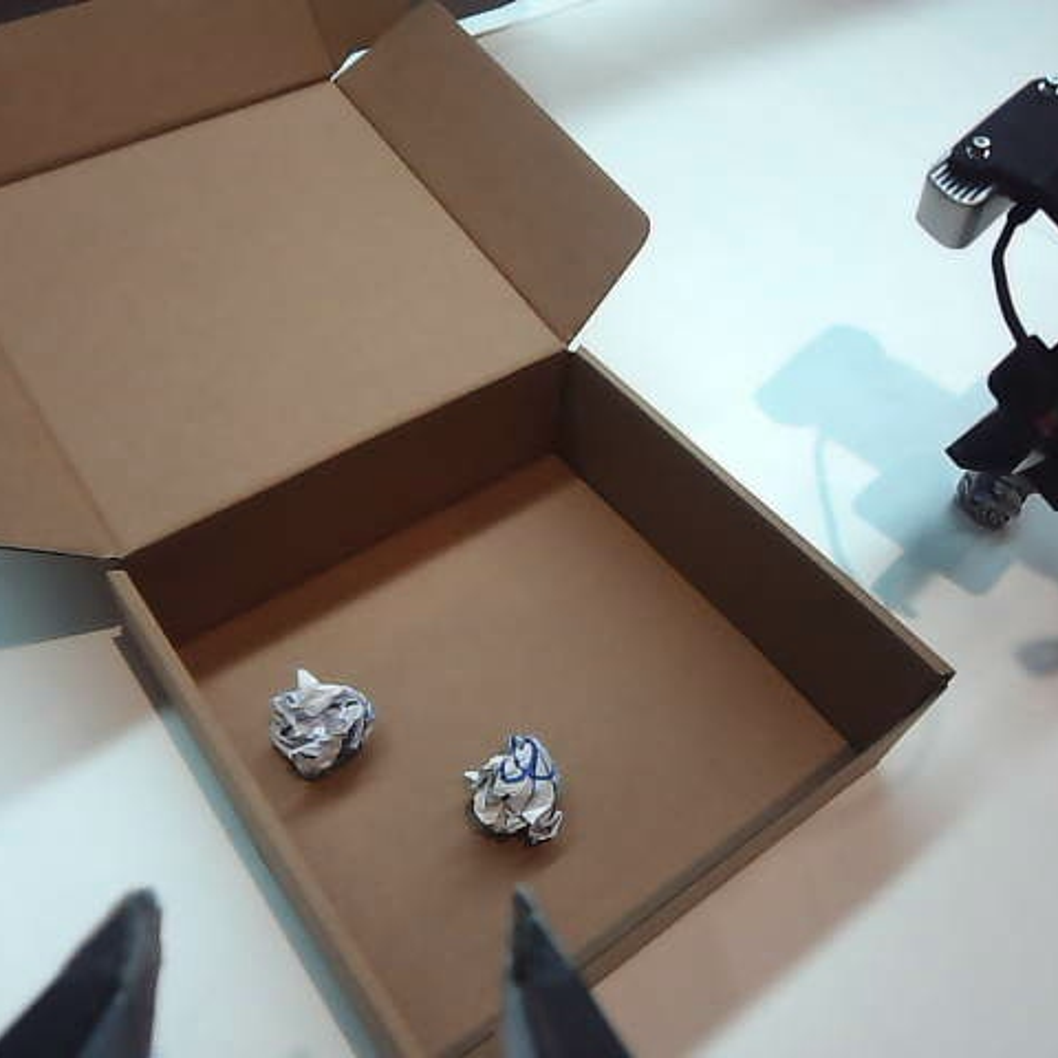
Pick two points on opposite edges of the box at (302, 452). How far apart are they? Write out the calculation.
Physical span ≈ 24.7 cm
Edge pixels: (119, 597), (627, 199)
Span in pixels = √((627 - 119)² + (597 - 199)²) = 645 px
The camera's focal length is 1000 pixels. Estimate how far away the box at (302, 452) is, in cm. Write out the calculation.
Depth = focal length × physical span / span in pixels = 1000 × 24.7 / 645 = 38.3 cm
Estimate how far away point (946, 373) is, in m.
0.489
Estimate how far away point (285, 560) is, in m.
0.386
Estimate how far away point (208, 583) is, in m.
0.367
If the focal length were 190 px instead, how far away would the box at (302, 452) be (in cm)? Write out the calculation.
Depth = focal length × physical span / span in pixels = 190 × 24.7 / 645 = 7.3 cm
